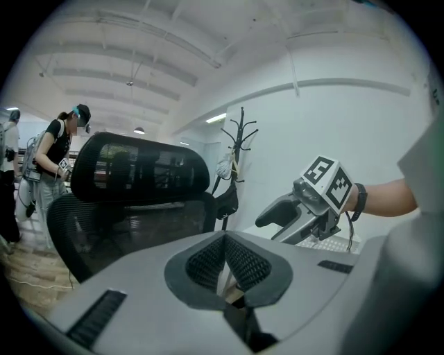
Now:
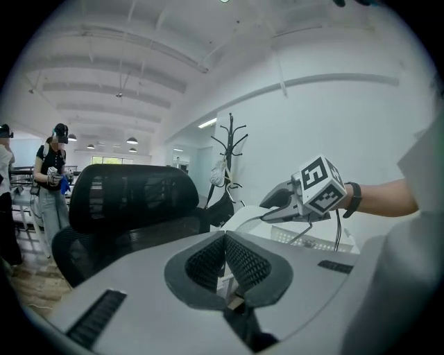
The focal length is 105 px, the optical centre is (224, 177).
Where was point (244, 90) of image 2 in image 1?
[256, 87]
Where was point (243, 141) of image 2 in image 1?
[253, 136]
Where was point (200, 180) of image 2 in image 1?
hidden
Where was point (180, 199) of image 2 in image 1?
[191, 181]
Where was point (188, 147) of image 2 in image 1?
[194, 141]
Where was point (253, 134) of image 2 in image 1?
[263, 130]
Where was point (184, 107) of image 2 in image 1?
[194, 101]
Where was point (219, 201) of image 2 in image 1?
[224, 193]
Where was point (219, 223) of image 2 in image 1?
[222, 216]
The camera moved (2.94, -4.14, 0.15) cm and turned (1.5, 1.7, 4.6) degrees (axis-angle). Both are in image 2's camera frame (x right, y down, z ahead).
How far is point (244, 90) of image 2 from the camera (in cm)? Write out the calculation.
Same point in image 1: (256, 87)
Lens distortion: too large to triangulate
Depth ~ 107.9 cm
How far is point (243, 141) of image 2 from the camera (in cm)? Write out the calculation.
Same point in image 1: (253, 136)
Lens distortion: small
Corrected for the turn = (253, 136) rotated by (-1.5, -1.7, -4.6) degrees = (246, 137)
Disparity in y = 137 - 141 = -4 px, too small to triangulate
Depth ~ 115.5 cm
